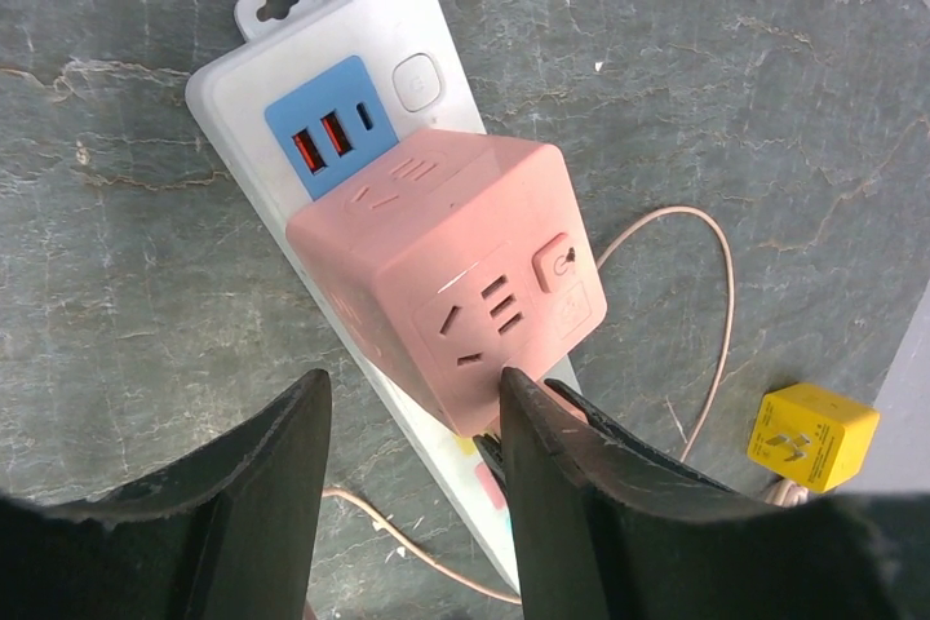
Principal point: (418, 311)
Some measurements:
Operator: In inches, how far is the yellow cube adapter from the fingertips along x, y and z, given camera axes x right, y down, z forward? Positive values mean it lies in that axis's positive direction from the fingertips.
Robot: (11.7, 2.6, 10.4)
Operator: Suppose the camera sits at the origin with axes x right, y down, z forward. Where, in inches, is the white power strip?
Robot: (-0.4, -3.2, 6.3)
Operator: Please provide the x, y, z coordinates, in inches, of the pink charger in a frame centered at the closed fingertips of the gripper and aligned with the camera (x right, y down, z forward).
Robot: (0.3, -1.3, -1.0)
